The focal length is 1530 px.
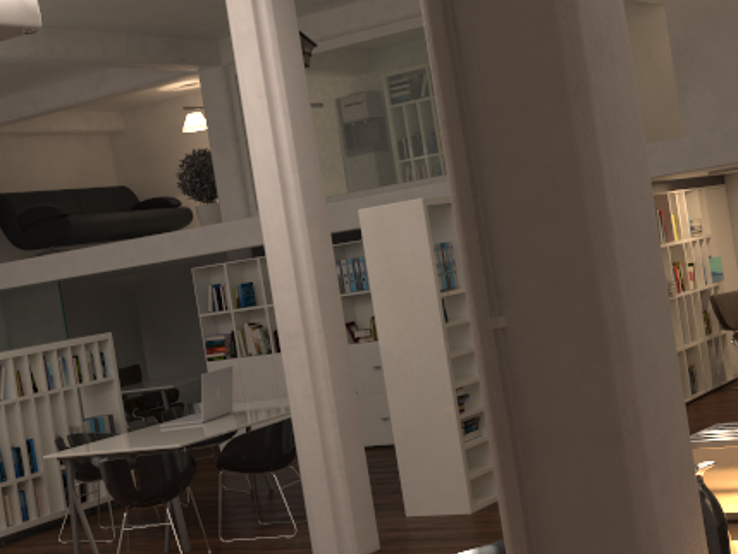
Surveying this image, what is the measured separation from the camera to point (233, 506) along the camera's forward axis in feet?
50.4

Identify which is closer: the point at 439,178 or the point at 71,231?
the point at 439,178

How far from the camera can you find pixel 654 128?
2091cm

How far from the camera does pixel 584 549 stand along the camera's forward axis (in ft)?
12.6

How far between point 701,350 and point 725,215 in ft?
7.17

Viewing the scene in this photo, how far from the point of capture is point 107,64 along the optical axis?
1777cm

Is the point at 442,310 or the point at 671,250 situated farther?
the point at 671,250

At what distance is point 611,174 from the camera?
12.5 feet

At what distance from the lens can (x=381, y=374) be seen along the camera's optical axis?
59.7 feet

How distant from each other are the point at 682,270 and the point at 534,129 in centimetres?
1524

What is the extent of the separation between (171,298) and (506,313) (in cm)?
2152

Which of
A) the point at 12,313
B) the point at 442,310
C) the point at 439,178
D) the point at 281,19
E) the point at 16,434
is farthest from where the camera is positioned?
the point at 12,313

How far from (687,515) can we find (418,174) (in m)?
14.6

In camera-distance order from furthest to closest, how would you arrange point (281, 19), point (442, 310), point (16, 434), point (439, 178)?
1. point (439, 178)
2. point (16, 434)
3. point (442, 310)
4. point (281, 19)

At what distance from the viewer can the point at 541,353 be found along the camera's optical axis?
385 cm

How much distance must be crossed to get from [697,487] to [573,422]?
47cm

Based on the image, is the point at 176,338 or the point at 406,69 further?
the point at 176,338

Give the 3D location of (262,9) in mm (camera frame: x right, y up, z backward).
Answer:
(-817, 2038, -11631)

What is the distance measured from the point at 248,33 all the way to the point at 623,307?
8.23 m

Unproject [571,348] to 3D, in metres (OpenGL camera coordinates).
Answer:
(0.50, -0.18, -3.81)

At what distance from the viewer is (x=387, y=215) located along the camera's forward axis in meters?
13.1

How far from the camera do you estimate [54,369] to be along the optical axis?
1589cm

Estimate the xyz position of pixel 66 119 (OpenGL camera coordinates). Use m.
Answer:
(-4.81, 2.50, -23.97)
